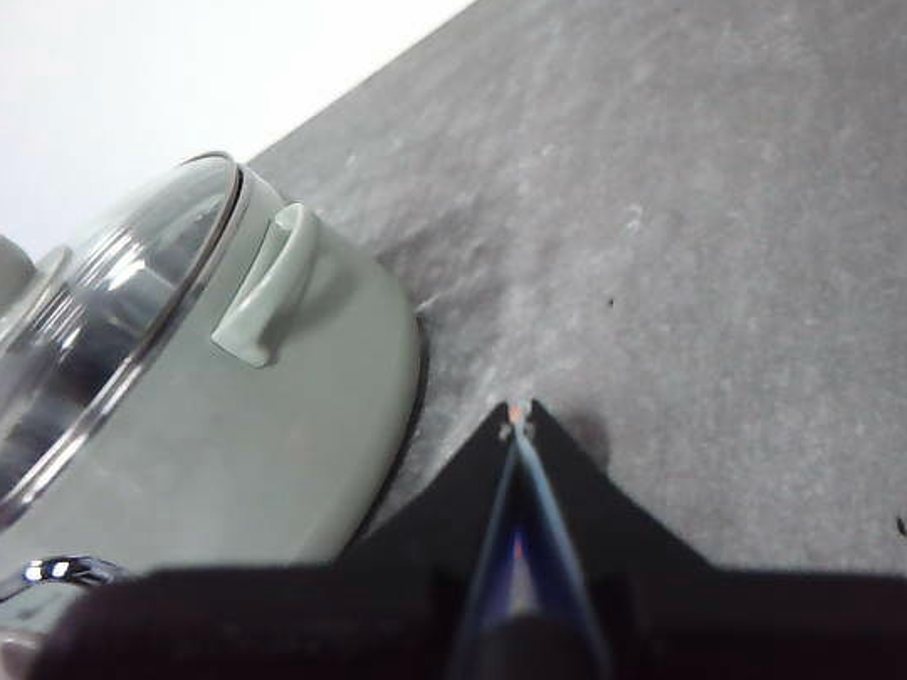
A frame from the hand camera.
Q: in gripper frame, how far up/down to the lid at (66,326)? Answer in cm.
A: The gripper should go 8.8 cm down.
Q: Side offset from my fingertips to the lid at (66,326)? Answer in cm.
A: For the lid at (66,326): 22.4 cm left.
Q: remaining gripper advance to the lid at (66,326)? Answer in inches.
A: The lid at (66,326) is 9.0 in ahead.
